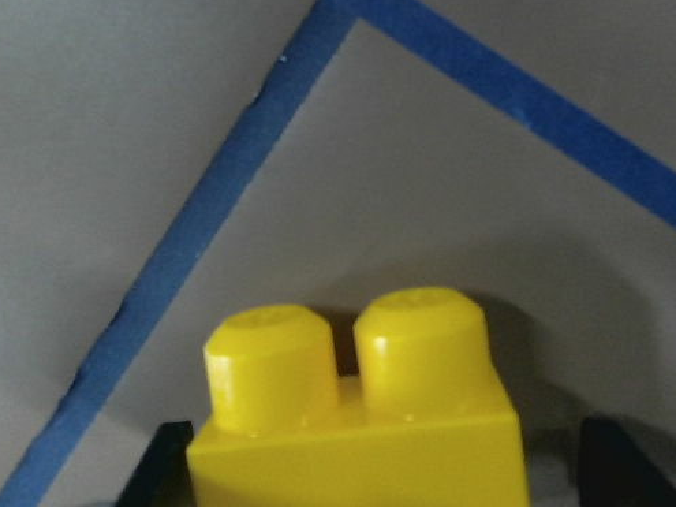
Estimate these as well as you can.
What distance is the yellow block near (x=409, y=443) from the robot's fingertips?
Looks like 1.8 in.

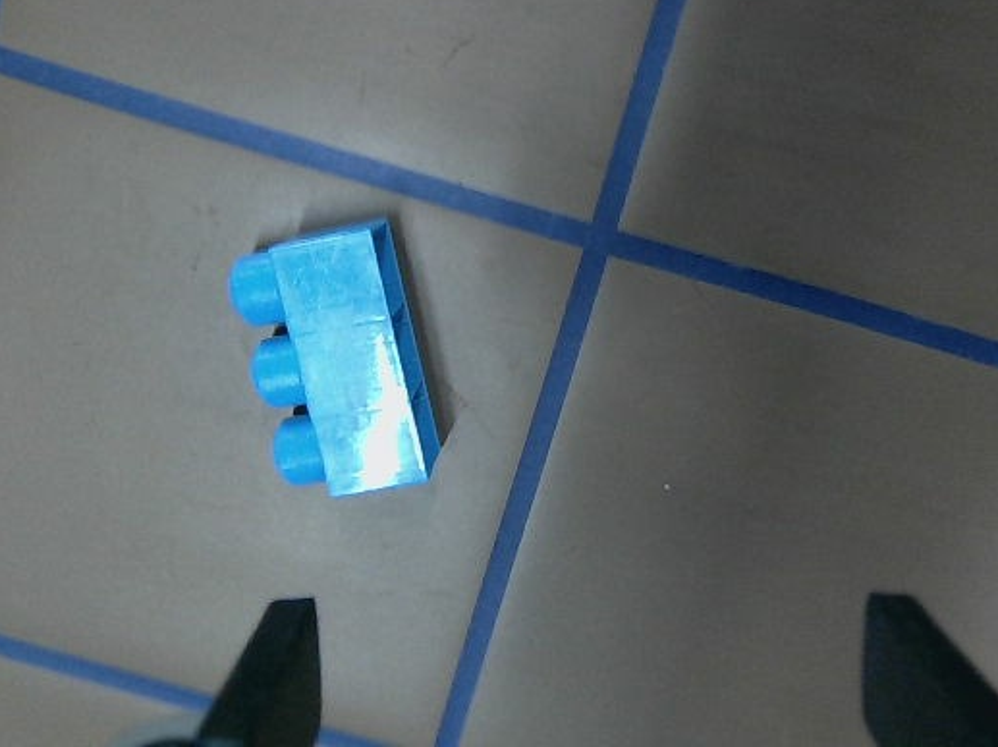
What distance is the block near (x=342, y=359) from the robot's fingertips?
Looks like 7.0 in.

